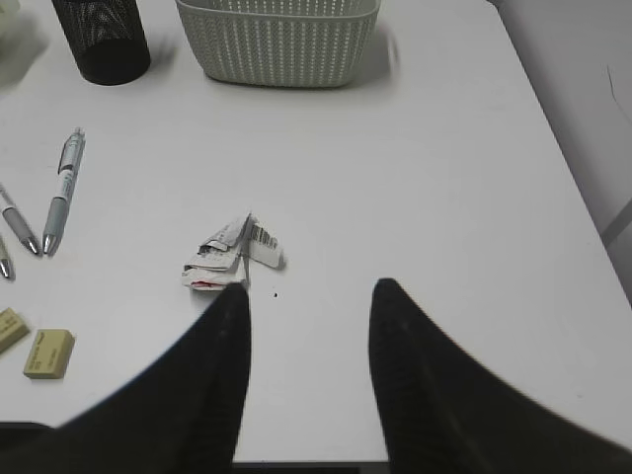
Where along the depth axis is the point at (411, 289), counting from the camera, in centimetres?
36.9 centimetres

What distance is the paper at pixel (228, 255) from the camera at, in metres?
0.365 metres

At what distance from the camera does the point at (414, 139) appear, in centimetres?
46.7 centimetres

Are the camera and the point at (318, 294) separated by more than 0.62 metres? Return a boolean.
false

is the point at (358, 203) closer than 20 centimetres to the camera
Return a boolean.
false

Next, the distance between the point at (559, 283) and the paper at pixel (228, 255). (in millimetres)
254 millimetres

